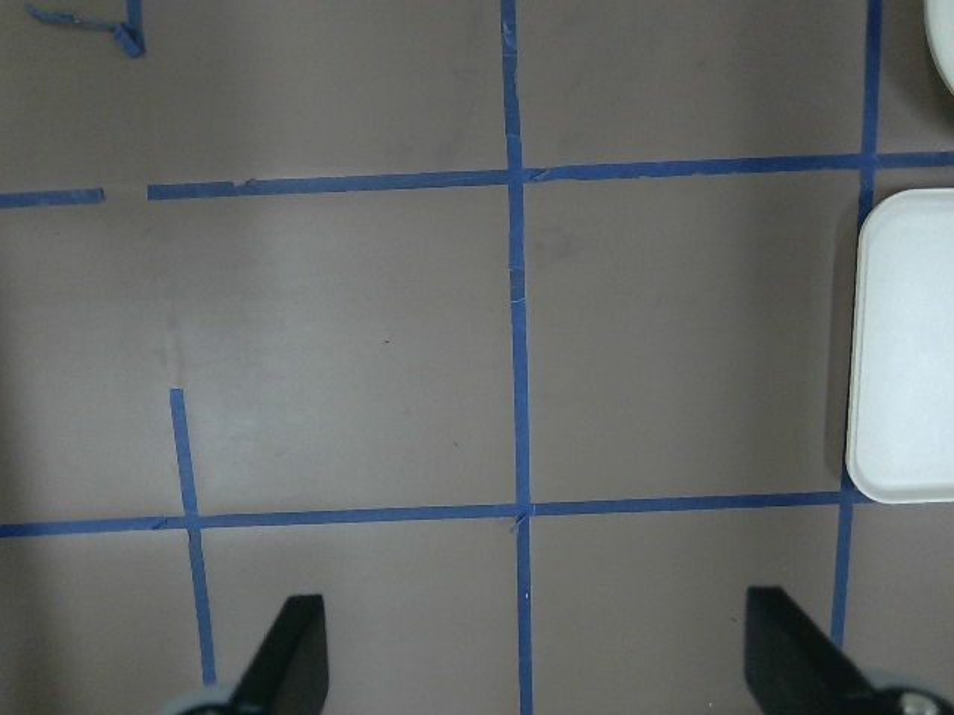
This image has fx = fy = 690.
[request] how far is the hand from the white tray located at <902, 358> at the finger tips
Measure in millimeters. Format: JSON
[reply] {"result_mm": 440}
